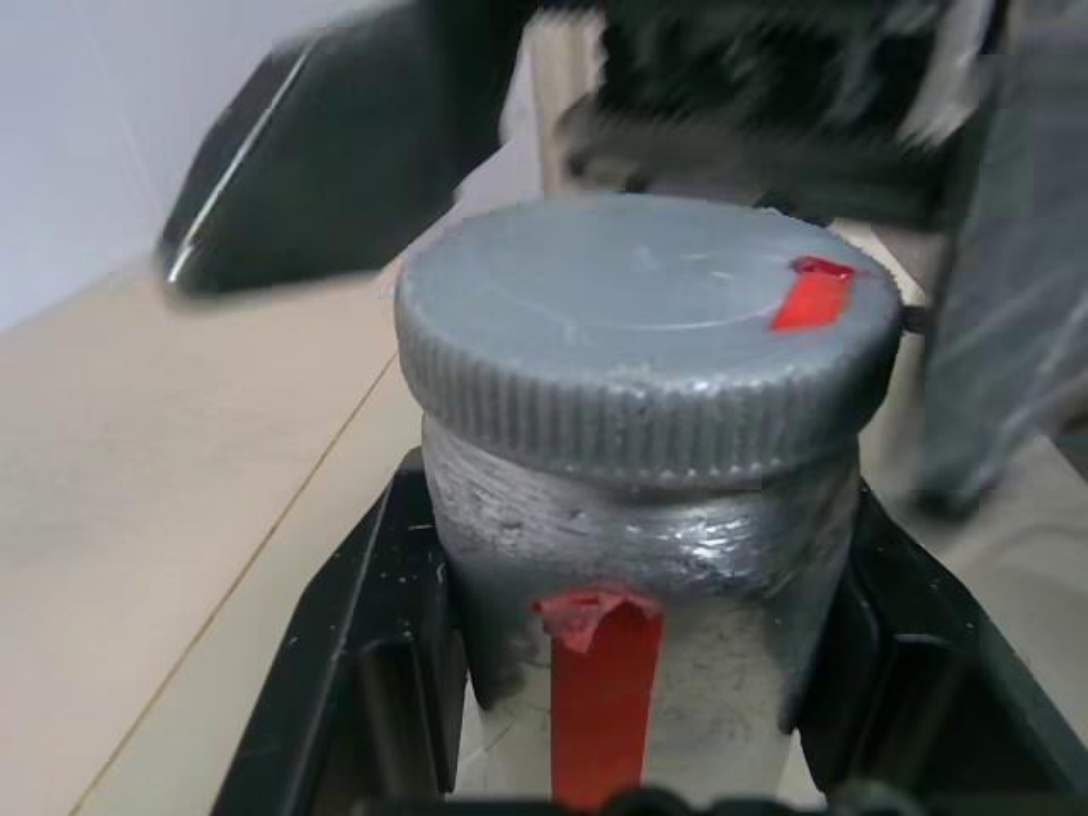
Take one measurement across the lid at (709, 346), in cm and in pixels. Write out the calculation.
Real size ≈ 4.3 cm
Edges: (396, 313), (889, 366)
Apparent size = sqrt((889 - 396)^2 + (366 - 313)^2) = 496 px
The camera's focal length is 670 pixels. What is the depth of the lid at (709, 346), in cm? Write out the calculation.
Depth = focal length * real size / apparent size = 670 * 4.3 / 496 = 5.8 cm
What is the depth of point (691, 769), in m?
0.069
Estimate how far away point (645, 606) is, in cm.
5.7
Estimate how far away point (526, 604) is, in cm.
6.1
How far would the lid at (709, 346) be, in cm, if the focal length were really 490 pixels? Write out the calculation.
Depth = focal length * real size / apparent size = 490 * 4.3 / 496 = 4.2 cm
